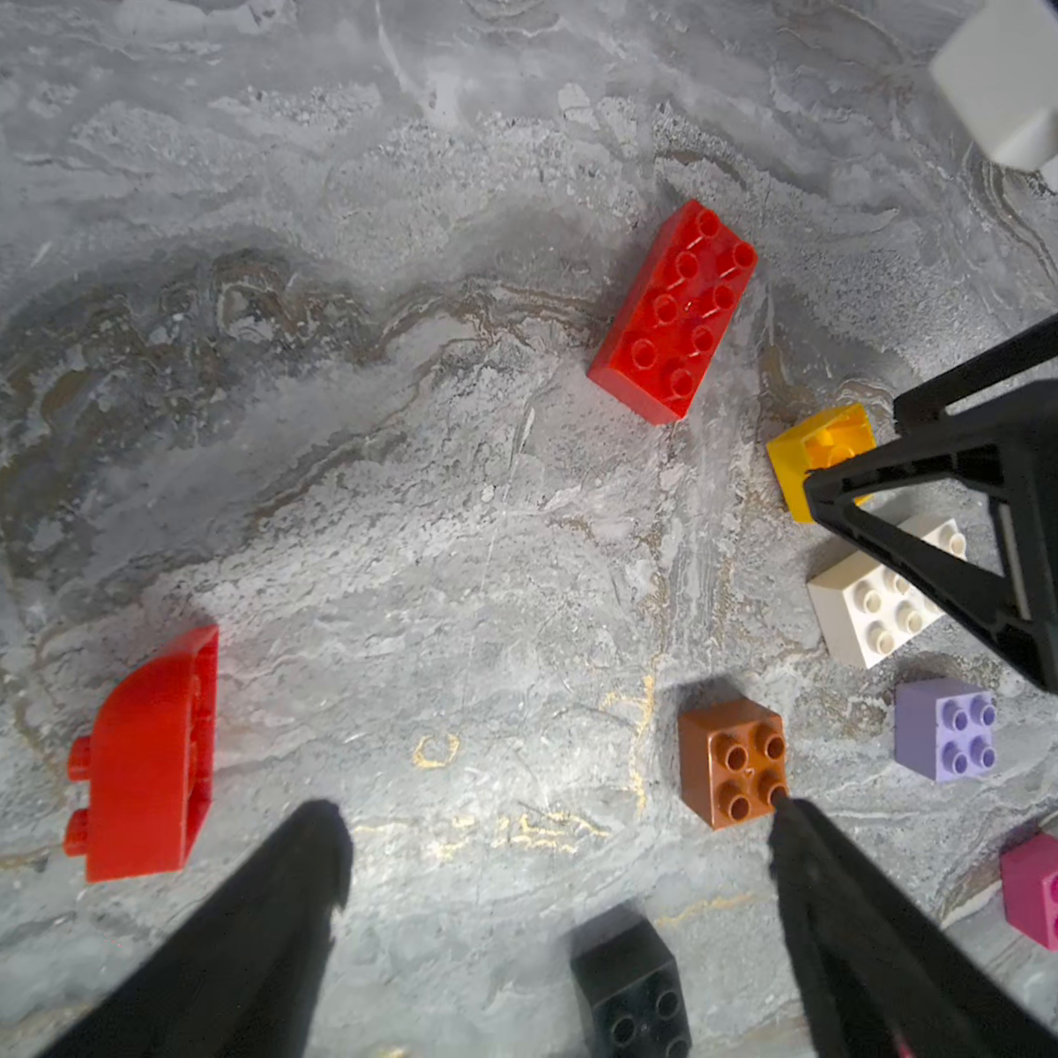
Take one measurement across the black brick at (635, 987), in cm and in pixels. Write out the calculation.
Real size ≈ 3.4 cm
Edges: (580, 1000), (679, 978)
Size in the image = √((679 − 580)² + (1000 − 978)²) = 101 px
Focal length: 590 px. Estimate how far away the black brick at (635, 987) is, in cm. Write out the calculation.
Distance = focal length × real size ÷ size in the image = 590 × 3.4 ÷ 101 = 19.9 cm
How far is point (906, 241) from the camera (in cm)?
25.3
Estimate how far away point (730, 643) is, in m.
0.224
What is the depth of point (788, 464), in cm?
21.6
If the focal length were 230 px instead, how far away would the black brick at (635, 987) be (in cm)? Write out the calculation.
Distance = focal length × real size ÷ size in the image = 230 × 3.4 ÷ 101 = 7.7 cm
